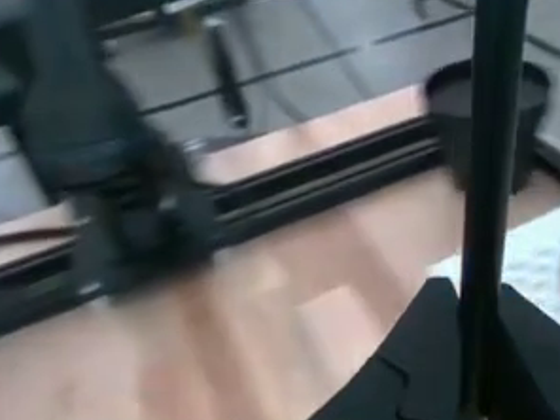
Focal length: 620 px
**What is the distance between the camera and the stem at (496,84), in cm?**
Roughly 7.3 cm from the viewpoint.

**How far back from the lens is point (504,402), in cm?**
7.4 cm or so.

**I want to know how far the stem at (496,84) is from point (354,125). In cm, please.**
My estimate is 64.1 cm.

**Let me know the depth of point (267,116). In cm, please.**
I'd estimate 257.4 cm.

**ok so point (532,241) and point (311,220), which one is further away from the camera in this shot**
I'd go with point (311,220).

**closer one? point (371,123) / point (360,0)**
Point (371,123) is nearer the lens.

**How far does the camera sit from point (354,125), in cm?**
I'd say 70.6 cm.

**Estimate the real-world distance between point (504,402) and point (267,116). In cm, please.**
Roughly 253.4 cm in a straight line.

